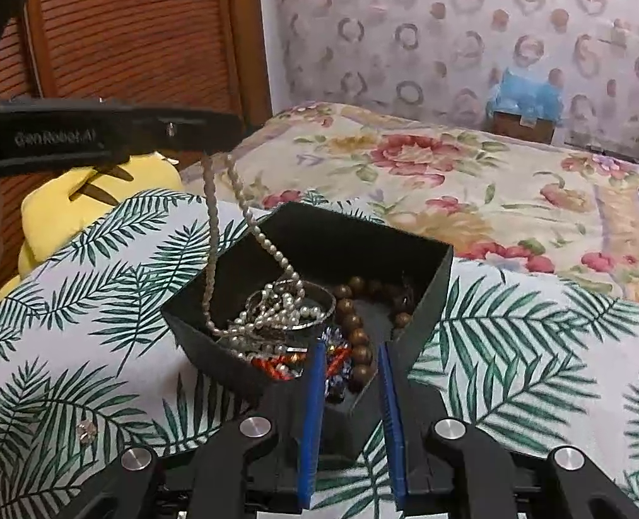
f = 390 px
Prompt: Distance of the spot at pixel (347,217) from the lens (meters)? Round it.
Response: Roughly 0.26 meters from the viewpoint.

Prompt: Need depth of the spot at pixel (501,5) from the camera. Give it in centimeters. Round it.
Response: I'd say 145 centimeters.

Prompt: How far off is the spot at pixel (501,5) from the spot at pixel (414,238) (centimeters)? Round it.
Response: roughly 191 centimeters

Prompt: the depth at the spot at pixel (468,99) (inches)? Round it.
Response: About 72 inches from the camera.

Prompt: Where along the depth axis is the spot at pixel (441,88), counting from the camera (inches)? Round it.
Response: 73 inches from the camera.

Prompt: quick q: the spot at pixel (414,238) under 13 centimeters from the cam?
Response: no

